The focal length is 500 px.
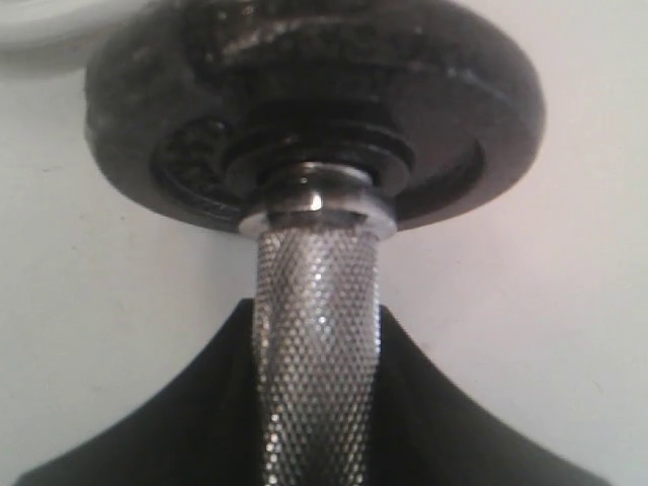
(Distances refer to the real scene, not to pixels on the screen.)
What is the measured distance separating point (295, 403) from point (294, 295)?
0.057ft

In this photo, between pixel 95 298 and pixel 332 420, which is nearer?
pixel 332 420

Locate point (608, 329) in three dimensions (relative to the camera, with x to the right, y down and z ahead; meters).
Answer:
(0.119, 0.045, 0.209)

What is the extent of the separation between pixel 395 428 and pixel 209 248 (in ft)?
0.345

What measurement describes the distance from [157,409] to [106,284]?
9.4cm

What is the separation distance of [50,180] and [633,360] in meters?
0.231

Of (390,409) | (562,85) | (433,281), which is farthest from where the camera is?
(562,85)

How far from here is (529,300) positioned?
0.668 feet

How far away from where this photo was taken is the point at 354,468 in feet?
0.274

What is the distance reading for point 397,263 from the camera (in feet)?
0.624

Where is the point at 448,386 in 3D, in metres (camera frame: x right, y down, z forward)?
(0.021, 0.027, 0.083)

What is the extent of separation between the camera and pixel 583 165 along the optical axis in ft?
0.774

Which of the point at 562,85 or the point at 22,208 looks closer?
the point at 22,208

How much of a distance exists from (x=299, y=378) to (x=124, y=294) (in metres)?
0.093

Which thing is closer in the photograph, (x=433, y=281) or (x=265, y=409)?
(x=265, y=409)

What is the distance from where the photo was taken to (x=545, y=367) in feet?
0.640

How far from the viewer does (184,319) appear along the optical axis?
0.516ft

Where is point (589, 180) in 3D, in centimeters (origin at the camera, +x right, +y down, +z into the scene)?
(12.4, -1.9, 23.4)

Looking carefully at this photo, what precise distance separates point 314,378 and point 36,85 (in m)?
0.146

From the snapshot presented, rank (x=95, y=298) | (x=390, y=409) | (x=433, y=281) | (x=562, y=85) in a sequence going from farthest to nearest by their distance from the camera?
1. (x=562, y=85)
2. (x=433, y=281)
3. (x=95, y=298)
4. (x=390, y=409)

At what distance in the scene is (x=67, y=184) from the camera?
0.161 metres

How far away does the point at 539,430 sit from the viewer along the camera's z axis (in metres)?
0.184

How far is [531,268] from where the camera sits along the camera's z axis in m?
0.209
